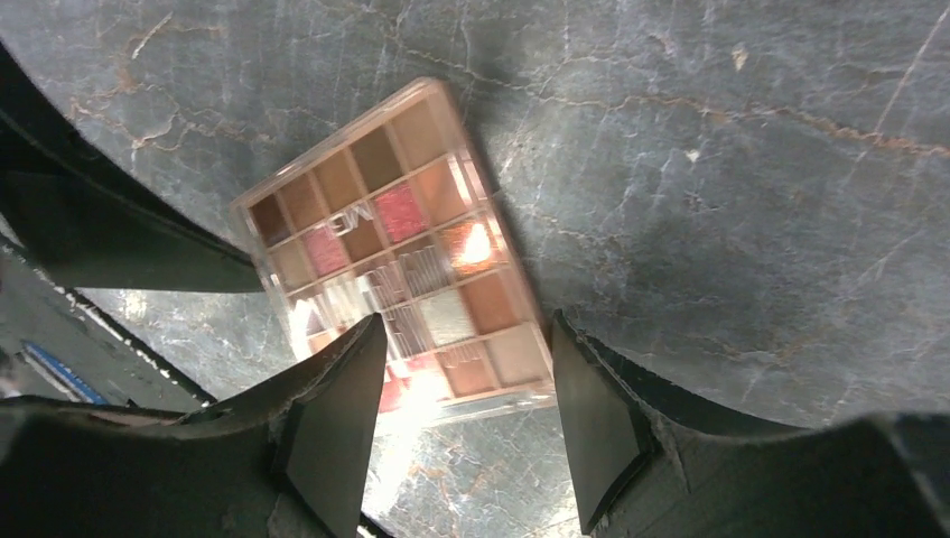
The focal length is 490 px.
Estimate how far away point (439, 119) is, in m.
0.15
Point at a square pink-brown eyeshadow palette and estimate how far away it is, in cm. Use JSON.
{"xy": [371, 221], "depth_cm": 16.8}
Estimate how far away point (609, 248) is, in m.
0.14
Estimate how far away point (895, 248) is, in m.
0.11
